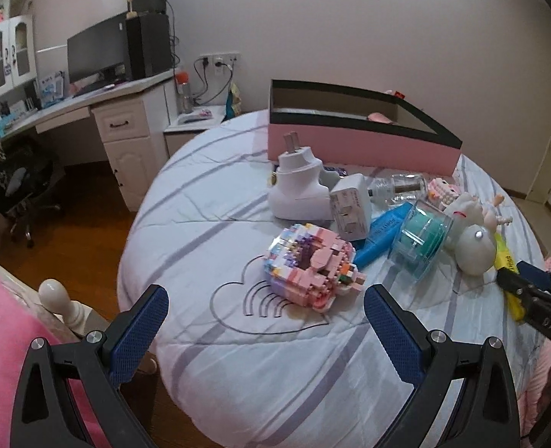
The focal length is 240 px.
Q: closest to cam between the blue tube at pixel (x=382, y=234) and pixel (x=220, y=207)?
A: blue tube at pixel (x=382, y=234)
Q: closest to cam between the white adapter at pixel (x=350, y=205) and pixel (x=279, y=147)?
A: white adapter at pixel (x=350, y=205)
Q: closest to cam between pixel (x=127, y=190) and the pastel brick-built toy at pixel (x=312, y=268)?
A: pastel brick-built toy at pixel (x=312, y=268)
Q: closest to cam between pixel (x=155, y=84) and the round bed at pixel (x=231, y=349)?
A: round bed at pixel (x=231, y=349)
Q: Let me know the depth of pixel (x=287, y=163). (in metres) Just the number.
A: 0.169
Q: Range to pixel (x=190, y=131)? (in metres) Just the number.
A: 1.036
